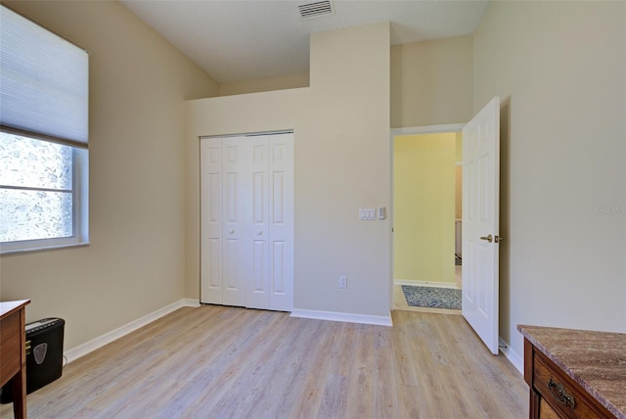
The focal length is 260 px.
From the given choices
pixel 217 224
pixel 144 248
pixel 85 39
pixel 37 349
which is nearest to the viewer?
pixel 37 349

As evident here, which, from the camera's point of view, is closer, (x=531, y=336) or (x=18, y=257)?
(x=531, y=336)

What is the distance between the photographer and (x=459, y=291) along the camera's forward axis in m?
3.71

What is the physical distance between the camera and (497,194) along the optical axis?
2.06 m

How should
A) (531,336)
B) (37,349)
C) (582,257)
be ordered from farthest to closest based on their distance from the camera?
1. (37,349)
2. (582,257)
3. (531,336)

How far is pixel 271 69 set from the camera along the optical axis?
3629mm

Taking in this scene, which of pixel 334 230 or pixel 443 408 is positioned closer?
pixel 443 408

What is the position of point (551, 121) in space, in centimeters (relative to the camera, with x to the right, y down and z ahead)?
(149, -55, 163)

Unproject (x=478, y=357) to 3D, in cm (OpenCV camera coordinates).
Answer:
(130, 116, 205)

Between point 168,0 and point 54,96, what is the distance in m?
1.32

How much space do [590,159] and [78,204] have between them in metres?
3.44

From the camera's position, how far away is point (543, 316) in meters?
1.70

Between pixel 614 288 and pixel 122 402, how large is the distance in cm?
270

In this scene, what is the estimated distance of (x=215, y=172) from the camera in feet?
10.5

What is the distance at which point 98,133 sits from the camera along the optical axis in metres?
2.22

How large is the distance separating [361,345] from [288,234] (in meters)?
1.35

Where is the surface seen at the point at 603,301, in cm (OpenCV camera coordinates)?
(142, 45, 127)

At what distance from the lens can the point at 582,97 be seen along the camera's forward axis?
1.40 metres

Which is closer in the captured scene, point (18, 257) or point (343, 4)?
point (18, 257)

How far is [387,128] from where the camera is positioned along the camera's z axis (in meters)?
2.66

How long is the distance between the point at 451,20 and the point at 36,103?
141 inches

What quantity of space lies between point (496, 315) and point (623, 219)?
1185mm

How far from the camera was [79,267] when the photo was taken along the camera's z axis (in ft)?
6.77
